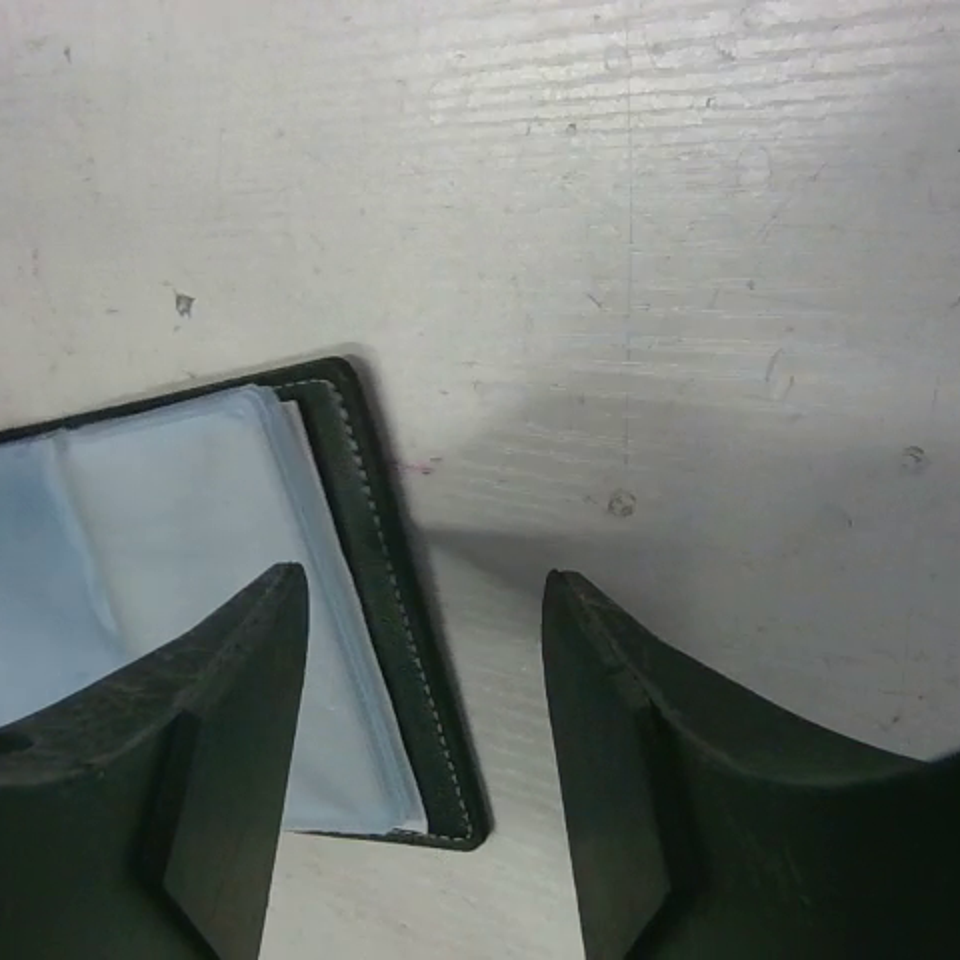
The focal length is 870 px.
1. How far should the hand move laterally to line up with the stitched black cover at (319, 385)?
Left 1.9 centimeters
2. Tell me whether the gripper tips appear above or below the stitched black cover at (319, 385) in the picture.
Below
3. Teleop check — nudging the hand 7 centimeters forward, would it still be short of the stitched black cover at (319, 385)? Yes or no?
No
